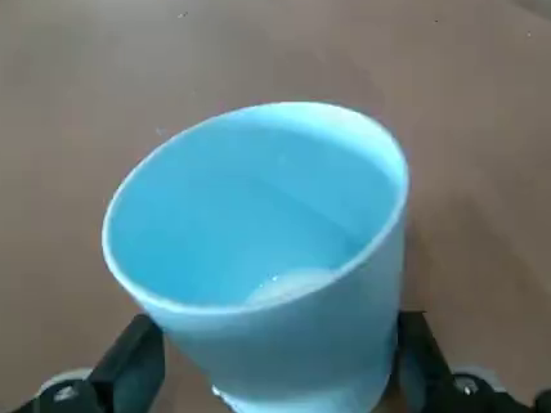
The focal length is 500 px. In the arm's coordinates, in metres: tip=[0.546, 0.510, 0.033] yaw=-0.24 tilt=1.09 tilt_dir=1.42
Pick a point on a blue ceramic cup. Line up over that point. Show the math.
Blue ceramic cup: at (252, 234)
Where the gripper would land: (298, 373)
Error right in the image ≈ -0.008 m
Error up in the image ≈ 0.026 m
Image right, in the arm's axes = (cos(yaw), sin(yaw)) = (cos(-0.24), sin(-0.24)) = (0.971, -0.238)
Image up, in the arm's axes = (-sin(yaw), cos(yaw)) = (0.238, 0.971)
Move = error right × image right + error up × image up = -0.008 × (0.971, -0.238) + 0.026 × (0.238, 0.971) = (-0.002, 0.027) m
Goal = tip + move = (0.546, 0.510) + (-0.002, 0.027) = (0.544, 0.537) m
Distance to move = √((-0.002)² + 0.027²) = 0.027 m
Lined up to begin with (within 0.02 m)? 0.027 ≥ 0.02, so no
